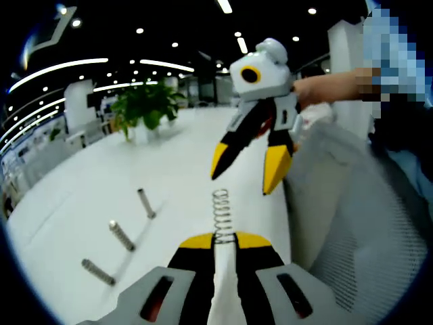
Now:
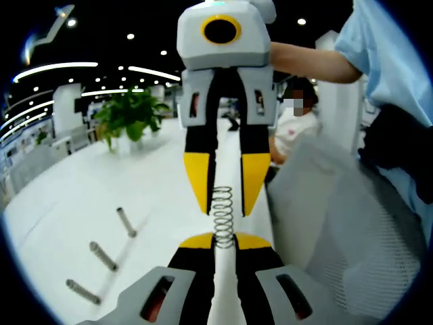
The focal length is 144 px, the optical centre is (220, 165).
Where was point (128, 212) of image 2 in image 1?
[148, 194]
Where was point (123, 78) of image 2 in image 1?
[135, 72]
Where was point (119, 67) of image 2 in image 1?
[130, 61]
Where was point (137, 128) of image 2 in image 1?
[153, 117]
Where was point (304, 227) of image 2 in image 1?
[317, 212]
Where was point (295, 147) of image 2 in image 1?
[310, 136]
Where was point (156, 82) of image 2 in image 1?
[169, 74]
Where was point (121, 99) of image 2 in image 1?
[135, 91]
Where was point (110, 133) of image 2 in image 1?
[127, 123]
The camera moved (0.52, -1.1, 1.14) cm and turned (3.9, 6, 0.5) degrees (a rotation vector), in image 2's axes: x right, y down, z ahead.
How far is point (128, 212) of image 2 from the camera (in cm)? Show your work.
In image 1: (148, 194)
Lens distortion: too large to triangulate
Estimated depth ≈ 23.8 cm
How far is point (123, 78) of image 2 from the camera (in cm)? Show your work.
In image 1: (135, 72)
Lens distortion: too large to triangulate
Estimated depth ≈ 379.5 cm
